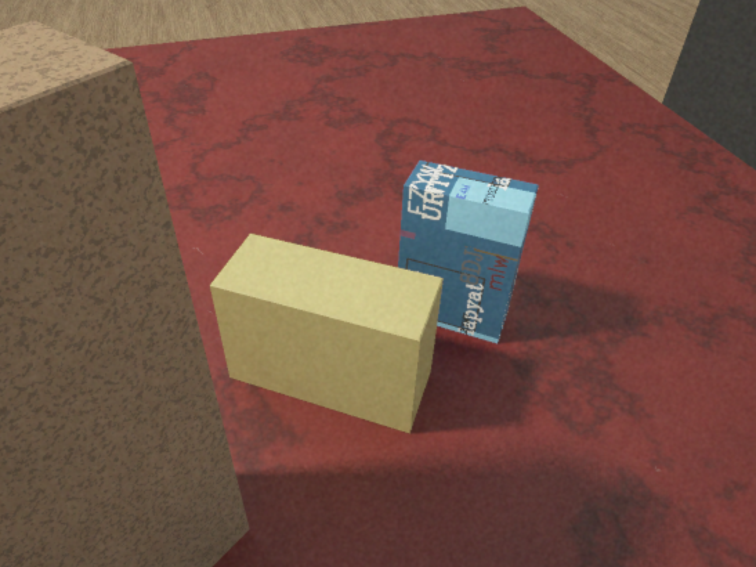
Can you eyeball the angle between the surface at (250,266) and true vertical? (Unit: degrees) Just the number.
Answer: 90
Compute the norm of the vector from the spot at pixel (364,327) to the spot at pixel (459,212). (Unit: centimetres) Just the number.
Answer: 9.9
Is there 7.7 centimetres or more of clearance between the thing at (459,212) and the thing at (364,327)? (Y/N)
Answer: N.
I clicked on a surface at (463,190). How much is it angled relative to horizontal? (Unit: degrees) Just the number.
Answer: 1
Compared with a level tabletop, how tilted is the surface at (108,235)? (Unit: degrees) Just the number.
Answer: 90
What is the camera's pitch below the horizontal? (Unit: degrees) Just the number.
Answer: 43
